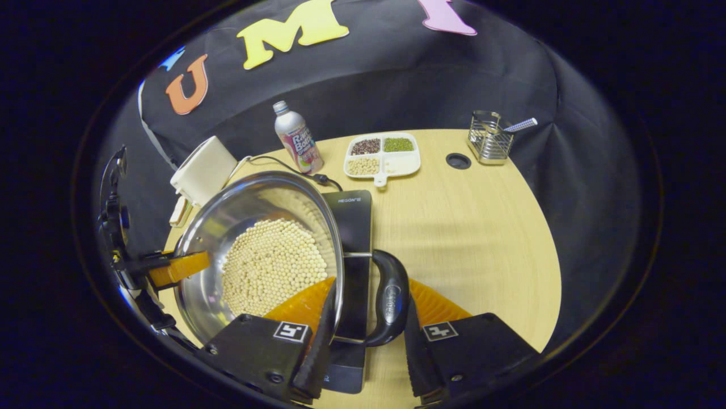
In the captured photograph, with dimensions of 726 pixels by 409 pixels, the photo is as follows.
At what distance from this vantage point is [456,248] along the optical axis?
22.0 centimetres

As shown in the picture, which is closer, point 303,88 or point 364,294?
point 364,294

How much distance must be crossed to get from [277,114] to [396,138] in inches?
10.50

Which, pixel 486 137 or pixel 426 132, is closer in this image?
pixel 486 137

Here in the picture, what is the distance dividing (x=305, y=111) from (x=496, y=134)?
530 millimetres

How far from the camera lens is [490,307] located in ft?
0.51

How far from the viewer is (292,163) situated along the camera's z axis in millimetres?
447

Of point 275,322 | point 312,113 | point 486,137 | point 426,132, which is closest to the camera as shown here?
point 275,322

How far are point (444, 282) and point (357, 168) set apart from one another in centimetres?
27.4

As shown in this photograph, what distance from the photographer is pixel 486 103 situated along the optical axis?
1.239ft

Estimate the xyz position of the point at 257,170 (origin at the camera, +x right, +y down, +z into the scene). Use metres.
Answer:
(-0.326, -0.132, 0.477)

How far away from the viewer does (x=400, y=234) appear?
0.831ft

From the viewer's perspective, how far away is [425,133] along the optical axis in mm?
394

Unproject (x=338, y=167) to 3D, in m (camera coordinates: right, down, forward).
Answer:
(-0.058, -0.101, 0.387)

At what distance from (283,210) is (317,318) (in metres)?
0.18

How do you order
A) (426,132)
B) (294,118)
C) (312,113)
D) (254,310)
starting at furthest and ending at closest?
(312,113) > (426,132) > (294,118) > (254,310)

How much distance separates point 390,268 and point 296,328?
7.9 cm

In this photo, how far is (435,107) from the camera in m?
0.45

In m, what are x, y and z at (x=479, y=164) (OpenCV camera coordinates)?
(0.228, -0.100, 0.301)

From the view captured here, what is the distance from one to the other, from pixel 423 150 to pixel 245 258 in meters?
0.39

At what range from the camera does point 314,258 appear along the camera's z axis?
7.33 inches

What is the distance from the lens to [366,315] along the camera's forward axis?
0.15 metres

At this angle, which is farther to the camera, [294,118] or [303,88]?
[303,88]
